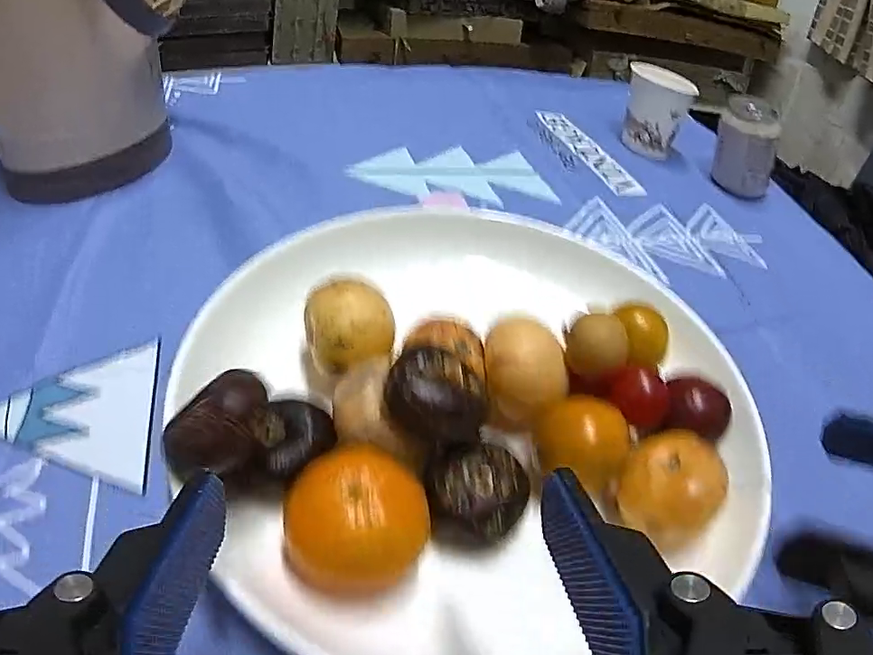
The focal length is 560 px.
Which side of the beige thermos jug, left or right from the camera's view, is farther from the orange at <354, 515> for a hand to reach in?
left
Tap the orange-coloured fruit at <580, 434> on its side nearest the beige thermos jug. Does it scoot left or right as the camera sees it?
right
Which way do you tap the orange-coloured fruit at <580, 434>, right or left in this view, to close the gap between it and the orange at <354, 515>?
left
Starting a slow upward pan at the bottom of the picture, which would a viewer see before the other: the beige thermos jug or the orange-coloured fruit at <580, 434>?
the orange-coloured fruit
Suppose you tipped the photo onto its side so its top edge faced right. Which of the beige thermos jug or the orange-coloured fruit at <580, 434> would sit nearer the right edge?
the beige thermos jug
